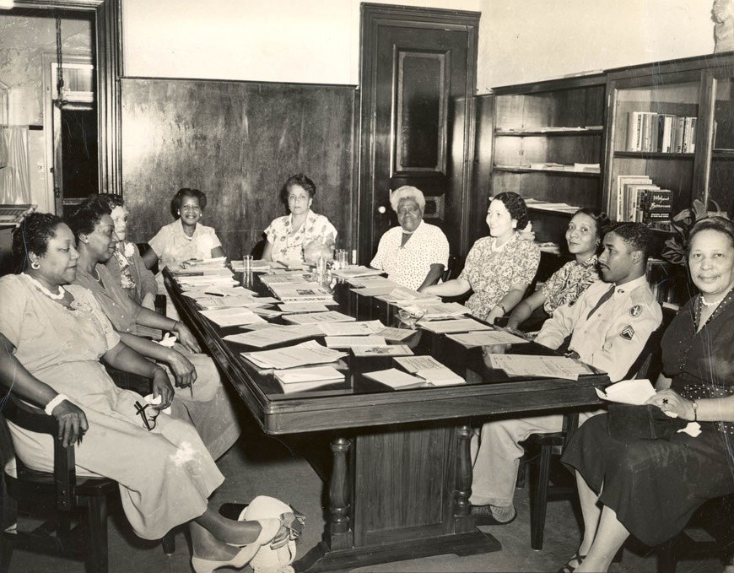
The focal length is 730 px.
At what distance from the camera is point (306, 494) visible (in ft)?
10.6

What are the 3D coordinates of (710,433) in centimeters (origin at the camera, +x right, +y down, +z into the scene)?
(108, 46, 231)

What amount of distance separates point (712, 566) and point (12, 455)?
7.87 feet

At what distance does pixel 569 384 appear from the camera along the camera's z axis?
2275 millimetres

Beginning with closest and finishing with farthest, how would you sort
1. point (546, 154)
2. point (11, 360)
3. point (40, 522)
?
point (11, 360), point (40, 522), point (546, 154)

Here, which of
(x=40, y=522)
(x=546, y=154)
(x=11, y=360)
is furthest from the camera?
(x=546, y=154)

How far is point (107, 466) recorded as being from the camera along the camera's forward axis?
90.1 inches

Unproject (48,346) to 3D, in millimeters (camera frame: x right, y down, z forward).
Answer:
(-1061, 200, 2436)

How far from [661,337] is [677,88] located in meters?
2.39

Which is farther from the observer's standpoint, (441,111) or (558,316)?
(441,111)

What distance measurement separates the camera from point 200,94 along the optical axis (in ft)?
20.0

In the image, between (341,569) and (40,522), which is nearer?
(341,569)

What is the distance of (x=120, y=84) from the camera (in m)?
5.90

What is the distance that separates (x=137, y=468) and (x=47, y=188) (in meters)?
6.73

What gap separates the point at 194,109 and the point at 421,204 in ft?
8.15

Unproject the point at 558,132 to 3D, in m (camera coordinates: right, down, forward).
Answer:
(1.41, -1.14, 5.41)

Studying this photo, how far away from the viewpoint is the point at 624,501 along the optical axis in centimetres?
225

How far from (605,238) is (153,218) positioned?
415 cm

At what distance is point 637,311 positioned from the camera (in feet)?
9.14

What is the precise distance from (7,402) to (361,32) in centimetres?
507

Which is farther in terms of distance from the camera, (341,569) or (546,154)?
(546,154)

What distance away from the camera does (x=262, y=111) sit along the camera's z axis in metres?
6.29

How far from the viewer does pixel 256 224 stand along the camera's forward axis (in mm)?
6410
